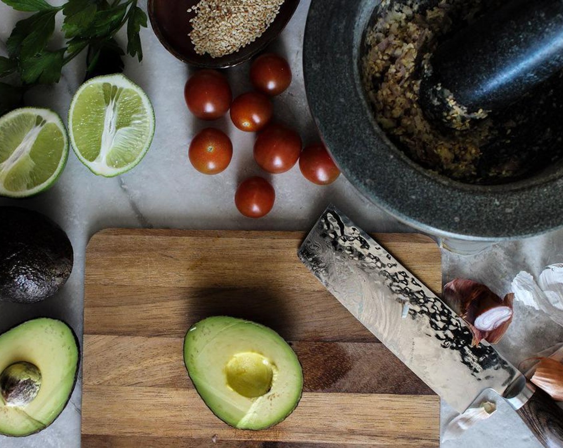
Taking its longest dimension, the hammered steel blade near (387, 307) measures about 15.9cm.
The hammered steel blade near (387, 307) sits 53.5cm from the camera.
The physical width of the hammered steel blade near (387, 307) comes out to 4.3cm.
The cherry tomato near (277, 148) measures 3.1cm across.
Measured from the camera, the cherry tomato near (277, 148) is 53.9cm away.
